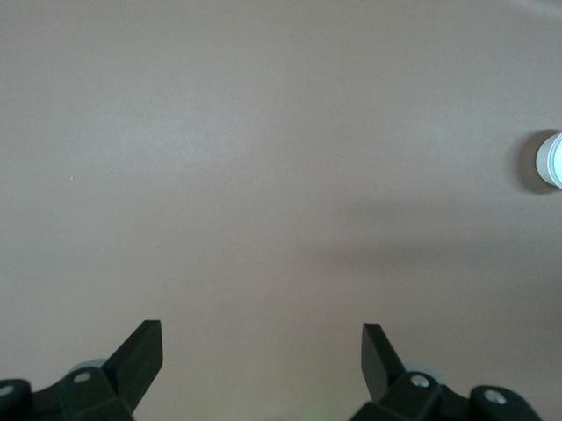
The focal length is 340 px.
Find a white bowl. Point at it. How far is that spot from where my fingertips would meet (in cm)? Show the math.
Where the fingertips would meet: at (262, 342), depth ~ 16.4 cm
White bowl: at (549, 155), depth ~ 58.5 cm
Forward = object depth - fingertip depth = 58.5 - 16.4 = 42.1 cm
Right of the fingertips ~ 47.1 cm
Down from the fingertips ~ -16.4 cm
Total distance = sqrt(forward**2 + right**2 + down**2) = sqrt(42.1**2 + 47.1**2 + (-16.4)**2) = 65.3 cm
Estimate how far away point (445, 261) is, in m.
0.647
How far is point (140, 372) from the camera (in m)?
0.129
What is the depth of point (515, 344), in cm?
66.6
